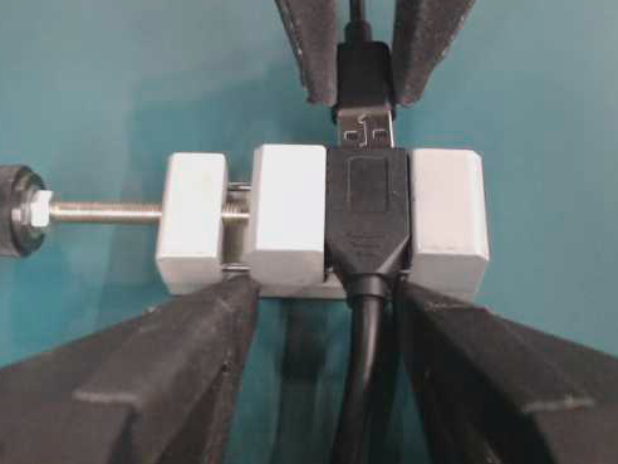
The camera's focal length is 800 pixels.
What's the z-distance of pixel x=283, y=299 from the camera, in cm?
16.6 cm.
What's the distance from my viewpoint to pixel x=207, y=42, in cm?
20.2 cm.
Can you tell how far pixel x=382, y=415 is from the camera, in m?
0.153 m.
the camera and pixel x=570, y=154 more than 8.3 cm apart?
Yes.
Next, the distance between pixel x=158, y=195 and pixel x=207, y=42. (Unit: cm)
4.6 cm.
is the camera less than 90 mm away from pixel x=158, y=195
No.
